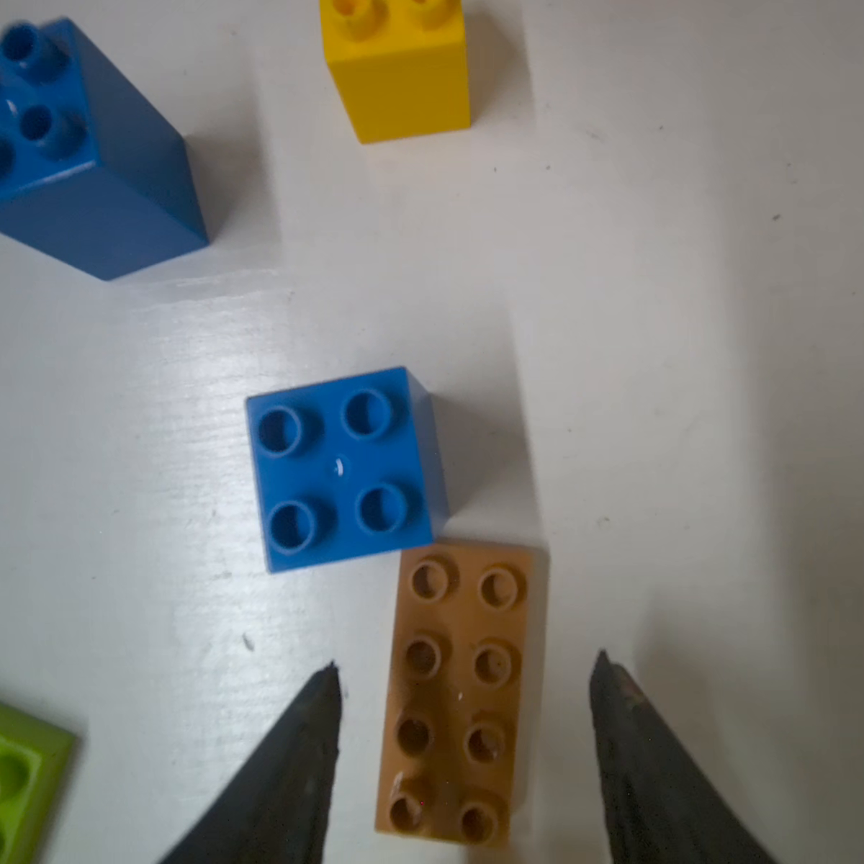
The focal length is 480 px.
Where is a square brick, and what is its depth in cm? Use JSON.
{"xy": [343, 469], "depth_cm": 9.3}
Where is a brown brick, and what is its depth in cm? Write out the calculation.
Position in the image: (456, 748)
Opposite edges: (389, 684), (521, 698)
Size in the image = √((521 - 389)² + (698 - 684)²) = 133 px
Physical size ≈ 3.1 cm
Distance from the camera = focal length × physical size / size in the image = 480 × 3.1 / 133 = 11.2 cm
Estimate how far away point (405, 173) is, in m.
0.132
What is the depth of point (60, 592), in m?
0.129
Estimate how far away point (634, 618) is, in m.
0.124
